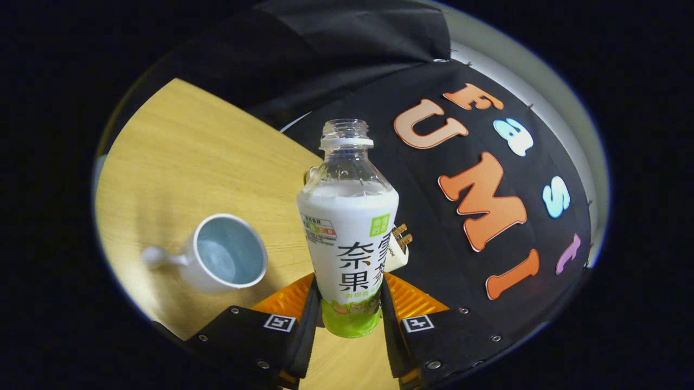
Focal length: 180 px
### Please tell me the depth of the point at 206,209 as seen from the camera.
Around 0.209 m.

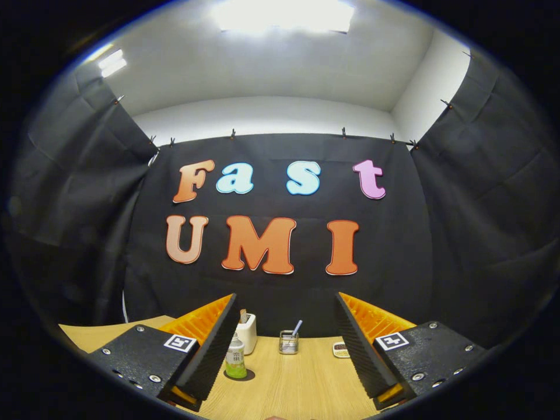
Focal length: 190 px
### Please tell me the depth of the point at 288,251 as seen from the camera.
Around 0.836 m.

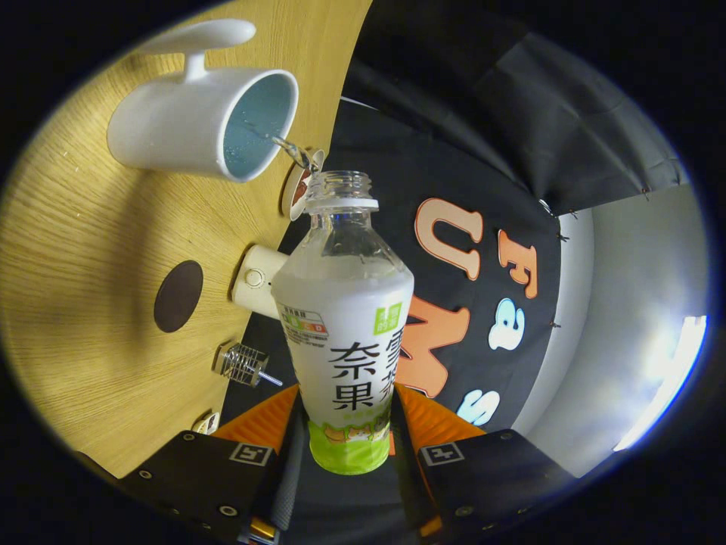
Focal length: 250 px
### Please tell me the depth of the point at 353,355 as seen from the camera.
Around 0.085 m.

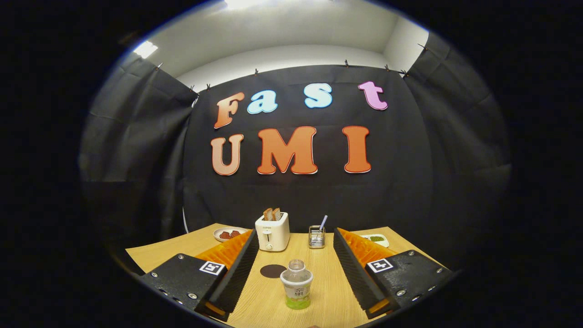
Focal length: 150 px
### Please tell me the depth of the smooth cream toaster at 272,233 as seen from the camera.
Around 0.536 m.

